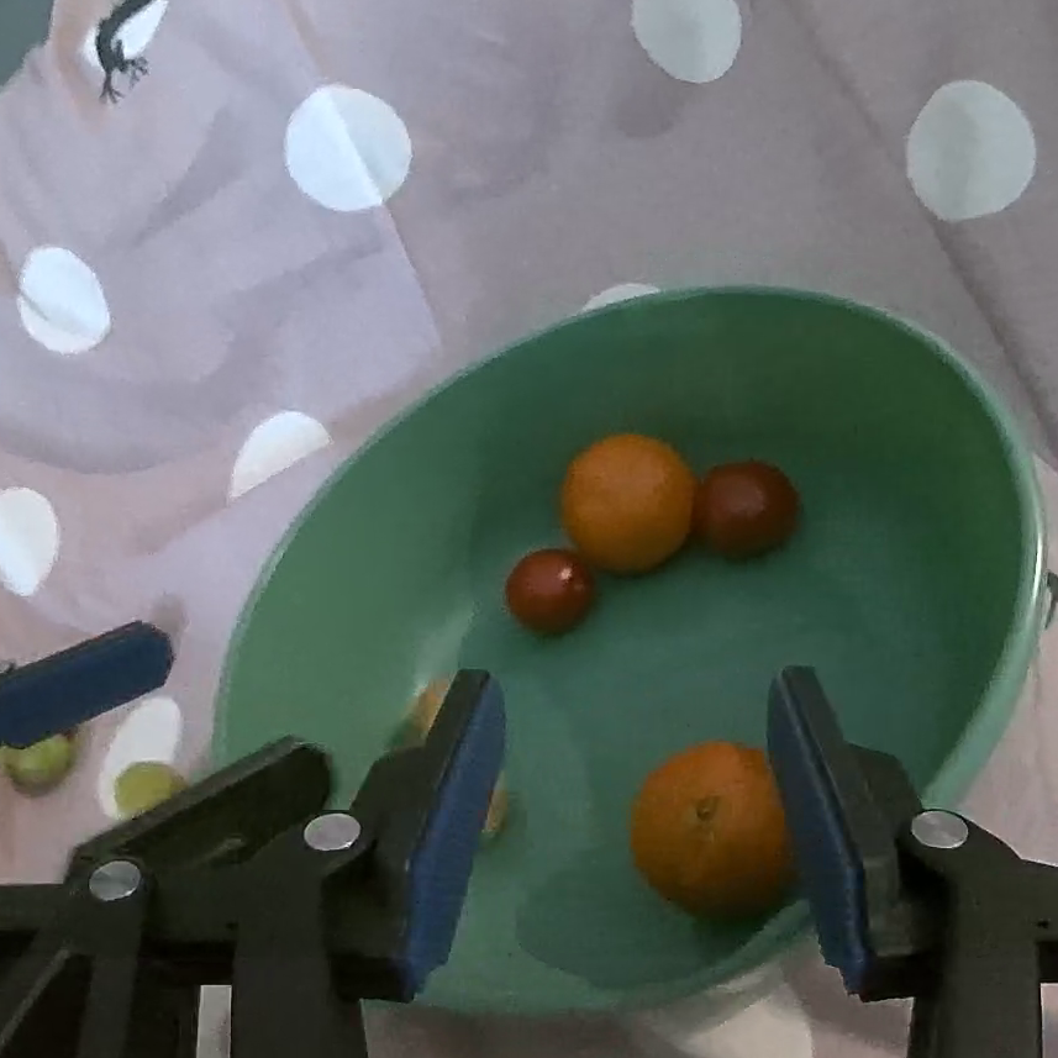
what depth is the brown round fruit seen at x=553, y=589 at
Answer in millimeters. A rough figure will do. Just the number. 245
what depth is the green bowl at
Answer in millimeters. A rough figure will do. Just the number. 199
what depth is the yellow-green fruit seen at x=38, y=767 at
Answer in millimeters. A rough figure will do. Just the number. 297
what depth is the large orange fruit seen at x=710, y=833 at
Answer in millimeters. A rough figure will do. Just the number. 150
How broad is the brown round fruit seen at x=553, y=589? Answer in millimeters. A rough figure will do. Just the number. 30
